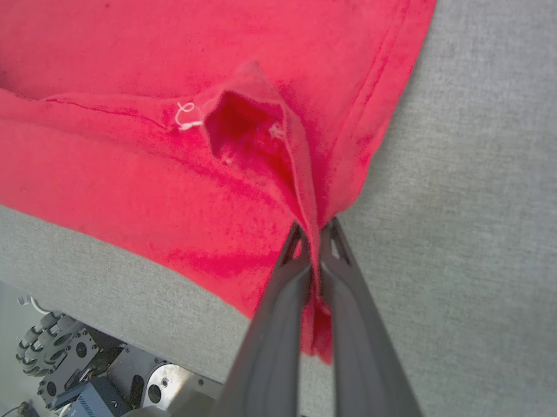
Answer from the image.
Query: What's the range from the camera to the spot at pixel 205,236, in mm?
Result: Roughly 174 millimetres
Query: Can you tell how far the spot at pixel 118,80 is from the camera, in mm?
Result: Roughly 201 millimetres
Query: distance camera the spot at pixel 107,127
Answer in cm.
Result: Roughly 19.6 centimetres
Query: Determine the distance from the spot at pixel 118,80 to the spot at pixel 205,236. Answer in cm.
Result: Roughly 12.5 centimetres
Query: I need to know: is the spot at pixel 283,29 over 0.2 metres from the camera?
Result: No
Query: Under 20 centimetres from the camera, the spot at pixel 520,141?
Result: Yes
